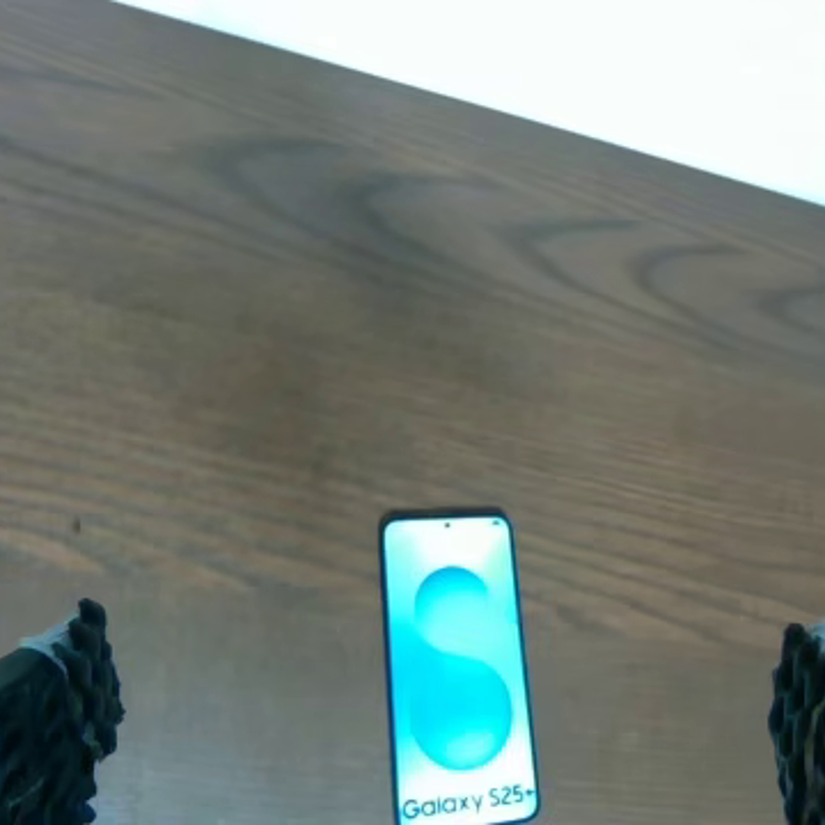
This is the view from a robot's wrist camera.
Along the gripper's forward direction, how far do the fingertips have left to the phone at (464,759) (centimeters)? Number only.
19.0
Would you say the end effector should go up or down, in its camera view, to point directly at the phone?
down
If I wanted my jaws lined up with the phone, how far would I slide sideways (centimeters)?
0.6 right
